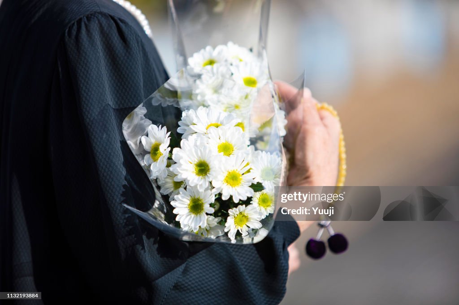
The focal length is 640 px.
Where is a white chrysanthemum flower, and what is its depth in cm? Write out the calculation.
Pixel: (195, 163)
Edges: (188, 137), (203, 190)
Size in the image = sqrt((203 - 188)^2 + (190 - 137)^2) = 55 px
Physical size: about 5.0 cm
Depth = focal length * physical size / size in the image = 640 * 5.0 / 55 = 58.2 cm
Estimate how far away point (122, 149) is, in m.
0.613
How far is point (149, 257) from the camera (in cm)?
60.3
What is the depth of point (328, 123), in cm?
78.1
